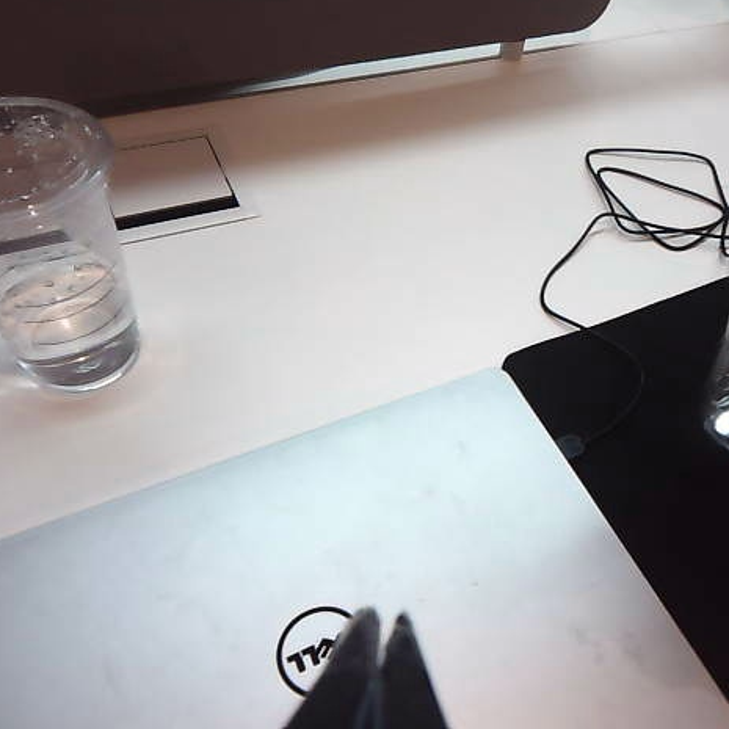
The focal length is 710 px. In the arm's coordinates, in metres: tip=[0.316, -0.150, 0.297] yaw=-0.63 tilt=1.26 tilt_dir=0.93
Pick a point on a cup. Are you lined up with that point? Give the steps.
Cup: pixel (27, 228)
Where the gripper would land, going straight down: below the image
Gap right in the image: about -0.179 m
Gap up in the image: about 0.221 m
Image right, in the arm's axes = (cos(yaw), sin(yaw)) = (cos(-0.63), sin(-0.63)) = (0.808, -0.589)
Image up, in the arm's axes = (-sin(yaw), cos(yaw)) = (0.589, 0.808)
Move = gap right * image right + gap up * image up = -0.179 * (0.808, -0.589) + 0.221 * (0.589, 0.808) = (-0.014, 0.284) m
Target = tip + move = (0.316, -0.150) + (-0.014, 0.284) = (0.302, 0.134) m
Distance to move = sqrt((-0.014)^2 + 0.284^2) = 0.284 m
Lined up (within 0.02 m)? 0.284 >= 0.02, so no
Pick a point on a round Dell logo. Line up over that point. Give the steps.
Round Dell logo: pixel (309, 635)
Where the gripper would land, going straight down: below the image
Gap right in the image: about -0.041 m
Gap up in the image: about 0.095 m
Image right, in the arm's axes = (cos(yaw), sin(yaw)) = (cos(-0.63), sin(-0.63)) = (0.808, -0.589)
Image up, in the arm's axes = (-sin(yaw), cos(yaw)) = (0.589, 0.808)
Move = gap right * image right + gap up * image up = -0.041 * (0.808, -0.589) + 0.095 * (0.589, 0.808) = (0.023, 0.101) m
Target = tip + move = (0.316, -0.150) + (0.023, 0.101) = (0.339, -0.049) m
Distance to move = sqrt(0.023^2 + 0.101^2) = 0.104 m
Already lined up (within 0.02 m)? 0.104 >= 0.02, so no
